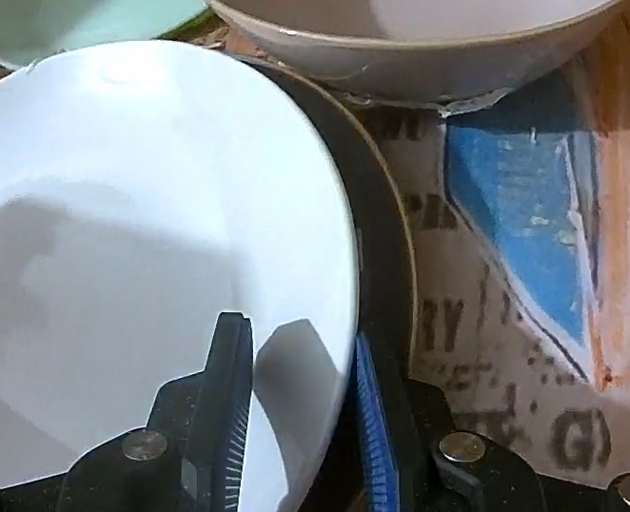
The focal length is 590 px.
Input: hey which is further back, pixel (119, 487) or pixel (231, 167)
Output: pixel (231, 167)
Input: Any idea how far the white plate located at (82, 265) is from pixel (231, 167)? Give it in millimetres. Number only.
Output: 56
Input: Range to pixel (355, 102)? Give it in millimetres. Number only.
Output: 196
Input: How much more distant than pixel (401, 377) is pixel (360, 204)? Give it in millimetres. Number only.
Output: 48
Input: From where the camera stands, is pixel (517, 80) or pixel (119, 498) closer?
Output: pixel (119, 498)
